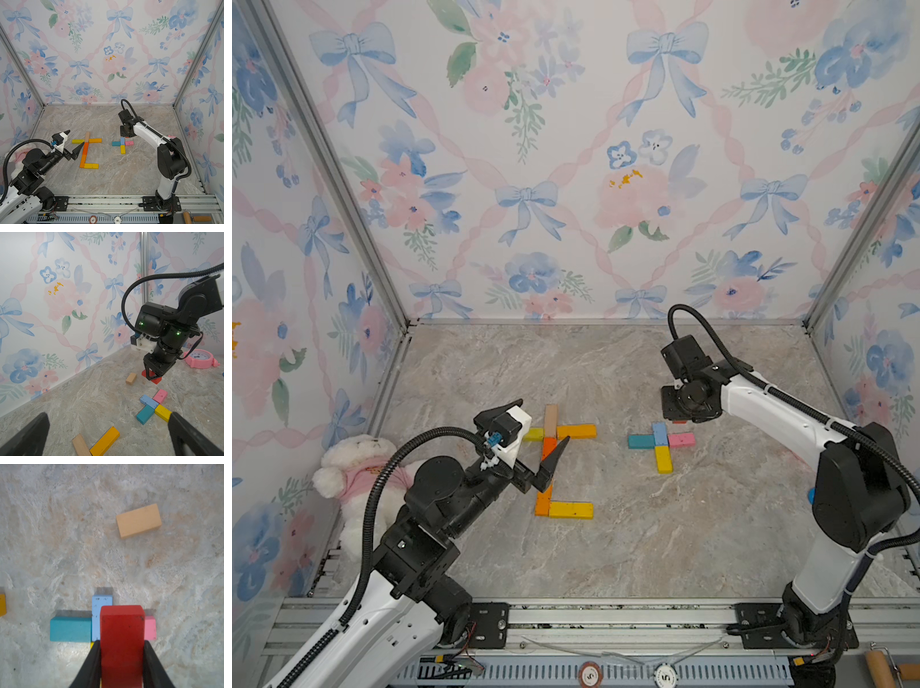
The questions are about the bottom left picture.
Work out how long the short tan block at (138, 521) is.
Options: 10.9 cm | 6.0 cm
6.0 cm
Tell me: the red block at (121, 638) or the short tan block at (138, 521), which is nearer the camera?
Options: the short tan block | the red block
the red block
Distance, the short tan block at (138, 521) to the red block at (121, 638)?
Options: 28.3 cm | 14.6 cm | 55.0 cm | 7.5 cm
14.6 cm
